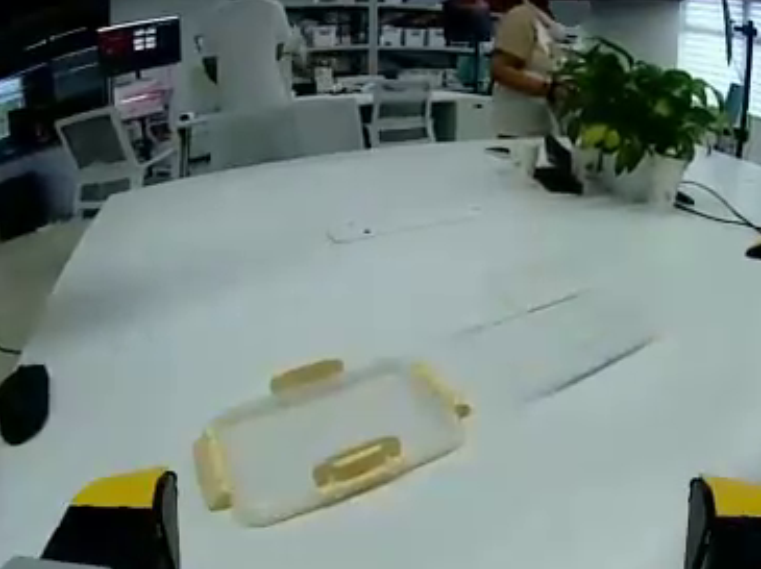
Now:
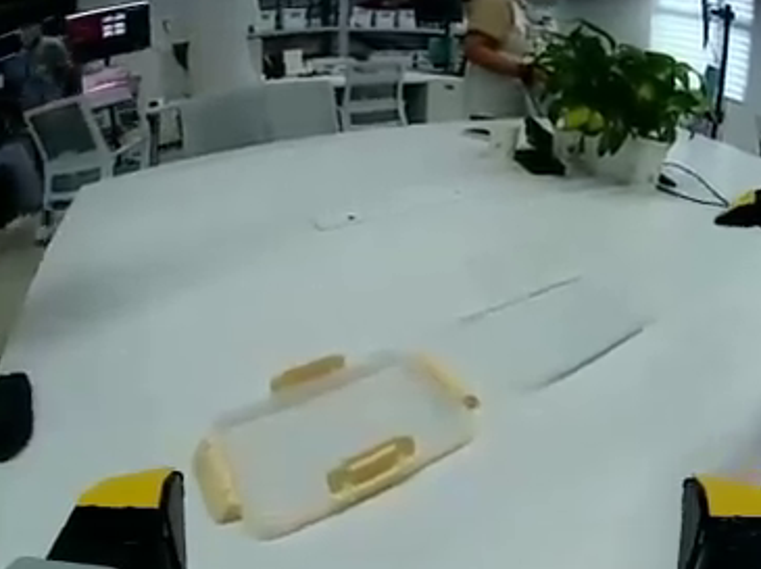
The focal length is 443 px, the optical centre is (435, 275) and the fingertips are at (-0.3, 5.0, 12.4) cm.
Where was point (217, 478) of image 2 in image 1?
[213, 468]
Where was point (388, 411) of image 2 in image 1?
[382, 415]
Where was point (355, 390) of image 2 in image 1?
[352, 394]
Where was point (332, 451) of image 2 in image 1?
[324, 449]
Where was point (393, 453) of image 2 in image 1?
[378, 452]
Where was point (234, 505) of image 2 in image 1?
[226, 493]
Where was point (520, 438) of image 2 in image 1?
[511, 446]
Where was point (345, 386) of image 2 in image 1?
[343, 390]
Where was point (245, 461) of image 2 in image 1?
[240, 455]
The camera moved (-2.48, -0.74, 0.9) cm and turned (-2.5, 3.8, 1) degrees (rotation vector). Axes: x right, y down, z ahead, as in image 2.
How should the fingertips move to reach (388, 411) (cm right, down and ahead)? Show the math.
Same point in image 1: (382, 415)
Lens distortion: small
With the camera's turn undone = (382, 415) rotated by (2.5, -3.8, -1) degrees = (355, 396)
Disparity in x = 355 - 388 = -33 px
Pixels from centre = 355 - 435 = -80 px
Depth = (focal length * move right - pixels from centre * move ahead) / disparity = (443 * (-2.48) - (-80) * 0.9) / (-33) = (-1098.64 - (-72)) / (-33) = -1026.64 / (-33) = 31.1 cm
Right of the camera ≈ -3.4 cm
Down from the camera ≈ 10.0 cm
Offset = (right, down, depth) - fingertips = (-3.4, 10.0, 31.1) - (-0.3, 5.0, 12.4) = (-3.1, 5.0, 18.7) cm
Between the fingers? no
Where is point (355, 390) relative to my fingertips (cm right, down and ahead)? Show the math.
Same point in image 1: (352, 394)
Lens distortion: small
With the camera's turn undone = (352, 394) rotated by (2.5, -3.8, -1) degrees = (324, 377)
Disparity in x = 324 - 355 = -31 px
Pixels from centre = 324 - 435 = -111 px
Depth = (focal length * move right - pixels from centre * move ahead) / disparity = (443 * (-2.48) - (-111) * 0.9) / (-31) = (-1098.64 - (-99.9)) / (-31) = -998.74 / (-31) = 32.2 cm
Right of the camera ≈ -6.1 cm
Down from the camera ≈ 8.7 cm
Offset = (right, down, depth) - fingertips = (-6.1, 8.7, 32.2) - (-0.3, 5.0, 12.4) = (-5.8, 3.7, 19.8) cm
Between the fingers? no
